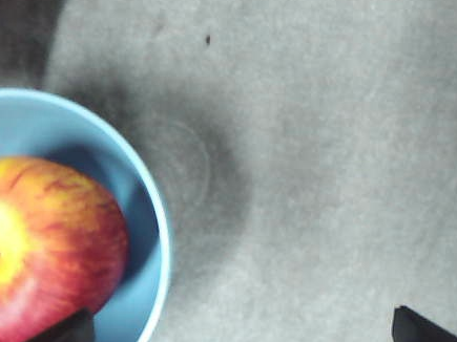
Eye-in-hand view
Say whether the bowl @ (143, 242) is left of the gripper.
Yes.

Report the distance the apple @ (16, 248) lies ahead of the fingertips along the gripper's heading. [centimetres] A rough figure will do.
4

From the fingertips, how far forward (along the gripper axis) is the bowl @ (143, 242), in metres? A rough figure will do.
0.09

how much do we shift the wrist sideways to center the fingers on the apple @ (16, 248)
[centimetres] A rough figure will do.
8 to the left

